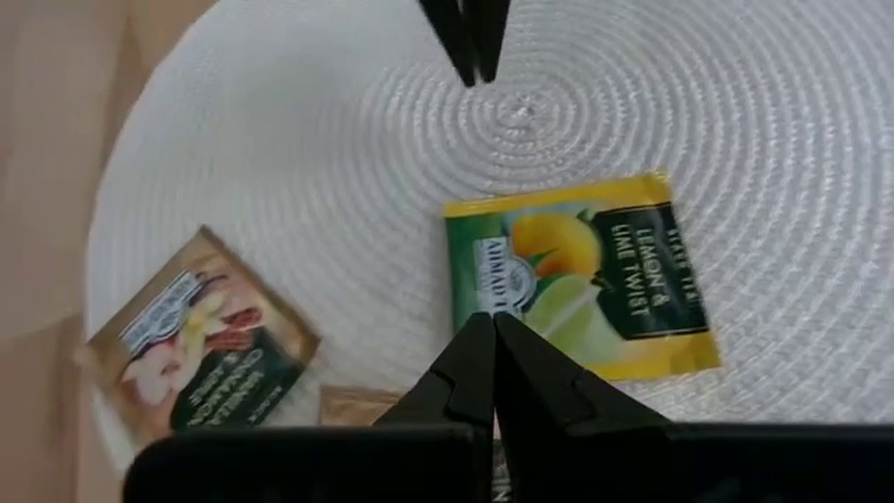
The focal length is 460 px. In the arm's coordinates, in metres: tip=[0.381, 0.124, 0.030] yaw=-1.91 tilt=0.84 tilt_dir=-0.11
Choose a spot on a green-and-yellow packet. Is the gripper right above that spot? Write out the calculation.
Green-and-yellow packet: pixel (580, 273)
Going straight down, the gripper lands at: (515, 358)
Error right in the picture ≈ 0.022 m
Error up in the picture ≈ 0.026 m
Picture right, in the arm's axes = (cos(yaw), sin(yaw)) = (cos(-1.91), sin(-1.91)) = (-0.333, -0.943)
Picture up, in the arm's axes = (-sin(yaw), cos(yaw)) = (0.943, -0.333)
Move = error right * picture right + error up * picture up = 0.022 * (-0.333, -0.943) + 0.026 * (0.943, -0.333) = (0.017, -0.029) m
Target = tip + move = (0.381, 0.124) + (0.017, -0.029) = (0.398, 0.095) m
Length of the move = sqrt(0.017^2 + (-0.029)^2) = 0.034 m
Lined up (within 0.02 m)? 0.034 >= 0.02, so no
